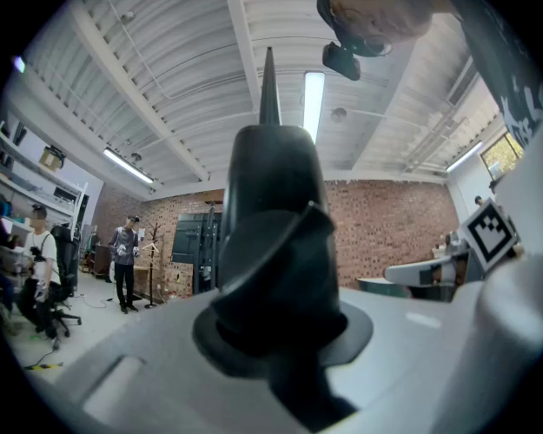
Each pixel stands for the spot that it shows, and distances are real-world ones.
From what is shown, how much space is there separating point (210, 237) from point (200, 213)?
330mm

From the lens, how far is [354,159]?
179.2 cm

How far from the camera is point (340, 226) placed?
171.0cm

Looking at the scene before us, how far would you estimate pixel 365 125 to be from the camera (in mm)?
1292

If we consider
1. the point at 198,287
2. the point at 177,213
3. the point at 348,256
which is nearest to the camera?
the point at 198,287

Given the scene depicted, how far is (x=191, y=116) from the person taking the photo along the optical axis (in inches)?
46.55

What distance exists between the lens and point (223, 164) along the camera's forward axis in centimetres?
209.1

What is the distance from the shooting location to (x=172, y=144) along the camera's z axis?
1388 mm

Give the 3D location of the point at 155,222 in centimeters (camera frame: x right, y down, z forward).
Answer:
(-238.4, 11.7, 217.3)

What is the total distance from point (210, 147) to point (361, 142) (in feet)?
7.252

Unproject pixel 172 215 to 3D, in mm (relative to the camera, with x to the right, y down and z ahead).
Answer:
(-1885, -24, 2156)

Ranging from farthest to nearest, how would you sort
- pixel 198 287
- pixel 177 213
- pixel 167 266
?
1. pixel 177 213
2. pixel 167 266
3. pixel 198 287

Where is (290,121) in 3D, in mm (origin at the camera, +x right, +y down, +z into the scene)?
(231, -1166, 1386)

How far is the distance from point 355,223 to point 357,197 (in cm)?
42.6

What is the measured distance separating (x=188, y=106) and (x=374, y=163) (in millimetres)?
2917

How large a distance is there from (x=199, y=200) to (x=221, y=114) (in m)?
1.473

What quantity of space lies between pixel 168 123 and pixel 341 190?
258.6cm

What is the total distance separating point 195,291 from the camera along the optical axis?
45.86 inches

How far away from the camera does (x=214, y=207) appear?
140.2cm

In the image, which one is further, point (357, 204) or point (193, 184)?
point (193, 184)

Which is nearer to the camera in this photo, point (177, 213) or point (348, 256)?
point (348, 256)

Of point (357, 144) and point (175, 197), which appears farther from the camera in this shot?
point (175, 197)

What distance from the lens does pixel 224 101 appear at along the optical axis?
107.7 centimetres
